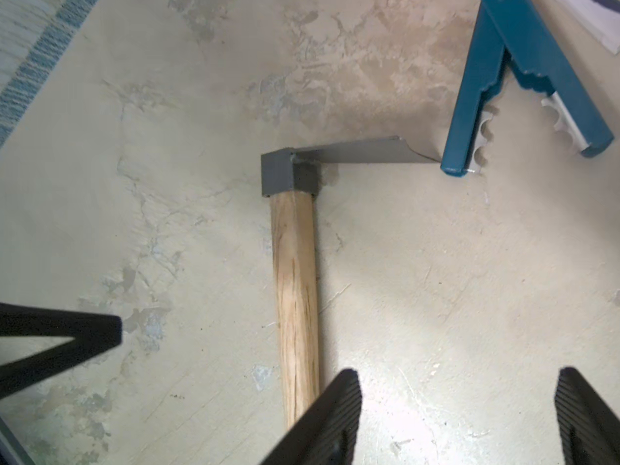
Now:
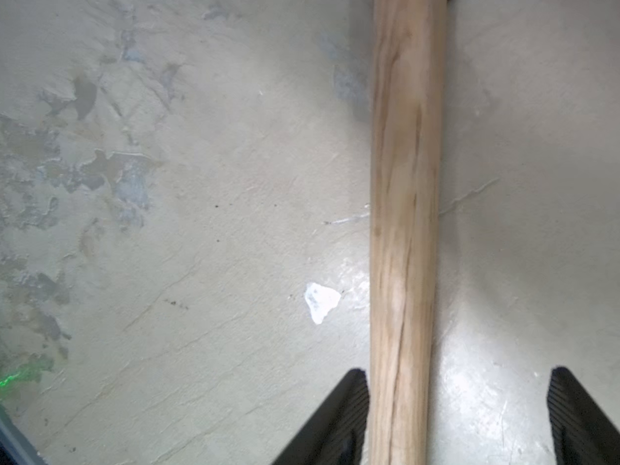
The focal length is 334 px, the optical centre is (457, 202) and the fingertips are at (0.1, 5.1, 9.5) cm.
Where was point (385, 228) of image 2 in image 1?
[282, 323]
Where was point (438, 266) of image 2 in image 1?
[323, 339]
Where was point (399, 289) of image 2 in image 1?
[292, 356]
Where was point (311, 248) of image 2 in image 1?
[254, 344]
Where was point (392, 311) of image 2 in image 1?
[290, 369]
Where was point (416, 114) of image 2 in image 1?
[292, 262]
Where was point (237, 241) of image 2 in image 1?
[213, 348]
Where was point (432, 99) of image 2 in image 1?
[301, 252]
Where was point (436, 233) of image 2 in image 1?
[316, 321]
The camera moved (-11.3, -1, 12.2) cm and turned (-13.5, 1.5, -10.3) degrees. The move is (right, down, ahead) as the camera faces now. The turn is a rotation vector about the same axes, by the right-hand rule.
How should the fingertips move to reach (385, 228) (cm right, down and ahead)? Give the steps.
In image 1: (282, 323)
Lens distortion: small
Without the rotation = (282, 323) rotated by (13.5, -1.5, 10.3) degrees = (267, 209)
Shift in x = 267 - 385 = -118 px
Pixels from centre = 267 - 457 = -190 px
Depth = (focal length · move right - pixels from centre · move ahead) / shift = (334 · (-11.3) - (-190) · 12.2) / (-118) = (-3774.2 - (-2318)) / (-118) = -1456.2 / (-118) = 12.3 cm
Right of the camera = (x - centre x) · depth / focal length = (385 - 457) · 12.3 / 334 = -2.7 cm
Down from the camera = (y - centre y) · depth / focal length = (228 - 202) · 12.3 / 334 = 1.0 cm
Offset = (right, down, depth) - fingertips = (-2.7, 1.0, 12.3) - (0.1, 5.1, 9.5) = (-2.8, -4.1, 2.8) cm
Between the fingers? no
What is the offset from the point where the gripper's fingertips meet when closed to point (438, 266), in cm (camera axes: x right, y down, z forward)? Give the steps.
In image 1: (323, 339)
Lens distortion: small
Without the rotation = (323, 339) rotated by (13.5, -1.5, 10.3) degrees = (306, 230)
Shift in x = 306 - 438 = -132 px
Pixels from centre = 306 - 457 = -151 px
Depth = (focal length · move right - pixels from centre · move ahead) / shift = (334 · (-11.3) - (-151) · 12.2) / (-132) = (-3774.2 - (-1842.2)) / (-132) = -1932 / (-132) = 14.6 cm
Right of the camera ≈ -0.8 cm
Down from the camera ≈ 2.6 cm
Offset = (right, down, depth) - fingertips = (-0.8, 2.6, 14.6) - (0.1, 5.1, 9.5) = (-0.9, -2.5, 5.1) cm
Between the fingers? no
